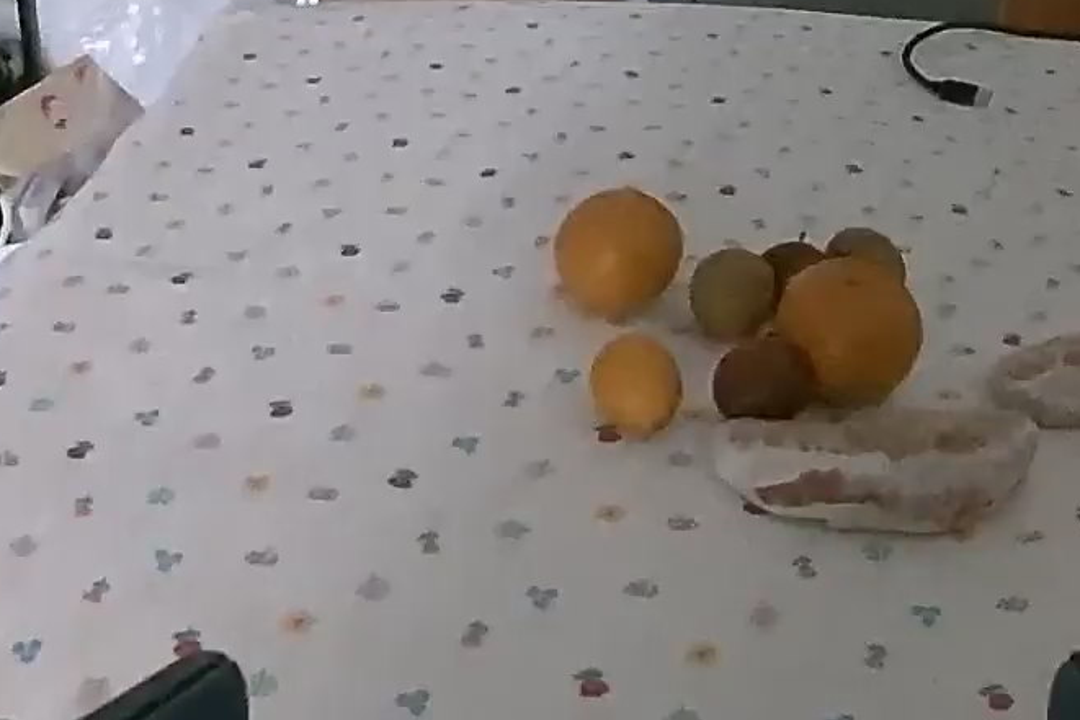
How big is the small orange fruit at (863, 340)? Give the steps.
Actual size ≈ 4.1 cm
Opposite edges: (813, 266), (896, 389)
Size in the image = √((896 − 813)² + (389 − 266)²) = 148 px
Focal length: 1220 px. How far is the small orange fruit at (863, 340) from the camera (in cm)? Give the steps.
Depth = focal length × actual size / size in the image = 1220 × 4.1 / 148 = 33.8 cm
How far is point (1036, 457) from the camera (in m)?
0.329
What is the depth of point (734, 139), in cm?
48.5
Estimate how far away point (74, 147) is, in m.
1.598
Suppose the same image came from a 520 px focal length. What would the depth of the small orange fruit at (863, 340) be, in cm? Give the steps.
Depth = focal length × actual size / size in the image = 520 × 4.1 / 148 = 14.4 cm
